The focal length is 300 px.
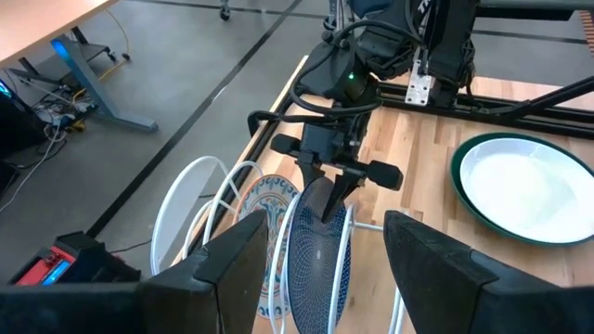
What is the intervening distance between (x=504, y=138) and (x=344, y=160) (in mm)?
402

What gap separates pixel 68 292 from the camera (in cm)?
3.4

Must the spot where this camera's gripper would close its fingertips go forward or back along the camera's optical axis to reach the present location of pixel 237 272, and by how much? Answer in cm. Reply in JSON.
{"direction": "back", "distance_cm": 4.2}

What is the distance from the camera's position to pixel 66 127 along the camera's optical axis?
2091 mm

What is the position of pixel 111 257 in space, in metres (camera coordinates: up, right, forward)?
(-0.350, -0.748, 1.186)

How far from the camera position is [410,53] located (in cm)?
38.6

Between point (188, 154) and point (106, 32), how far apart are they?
2.00 m

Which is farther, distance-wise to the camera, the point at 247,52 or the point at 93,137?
the point at 247,52

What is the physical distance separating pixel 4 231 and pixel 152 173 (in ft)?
2.68

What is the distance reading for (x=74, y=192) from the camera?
1.76 m

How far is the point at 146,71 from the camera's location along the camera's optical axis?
251.5cm

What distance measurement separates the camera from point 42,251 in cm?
106.6

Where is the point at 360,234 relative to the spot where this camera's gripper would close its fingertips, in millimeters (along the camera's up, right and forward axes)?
(-96, 98, 426)

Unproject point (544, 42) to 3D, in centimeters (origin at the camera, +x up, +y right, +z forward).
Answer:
(97.6, 187.3, 227.6)

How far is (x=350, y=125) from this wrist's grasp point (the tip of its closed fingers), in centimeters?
27.7

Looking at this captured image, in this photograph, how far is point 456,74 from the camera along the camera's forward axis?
1.989 ft

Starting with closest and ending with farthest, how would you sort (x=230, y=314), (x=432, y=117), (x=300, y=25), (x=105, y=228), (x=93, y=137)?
1. (x=230, y=314)
2. (x=432, y=117)
3. (x=105, y=228)
4. (x=93, y=137)
5. (x=300, y=25)

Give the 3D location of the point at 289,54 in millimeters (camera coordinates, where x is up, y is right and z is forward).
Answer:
(961, -88, 2497)

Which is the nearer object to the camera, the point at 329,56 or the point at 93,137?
the point at 329,56

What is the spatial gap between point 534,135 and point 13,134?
2705 mm

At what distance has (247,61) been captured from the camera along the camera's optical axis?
2.48 m

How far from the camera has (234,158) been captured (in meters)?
1.83

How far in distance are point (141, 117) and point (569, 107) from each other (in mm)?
2207

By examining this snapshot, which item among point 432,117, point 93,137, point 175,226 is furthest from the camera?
point 93,137

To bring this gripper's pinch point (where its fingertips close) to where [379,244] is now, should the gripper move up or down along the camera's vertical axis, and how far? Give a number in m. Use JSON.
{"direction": "down", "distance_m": 0.111}

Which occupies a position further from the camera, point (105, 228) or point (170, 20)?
point (170, 20)

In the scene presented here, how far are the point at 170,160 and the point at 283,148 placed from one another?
64.42 inches
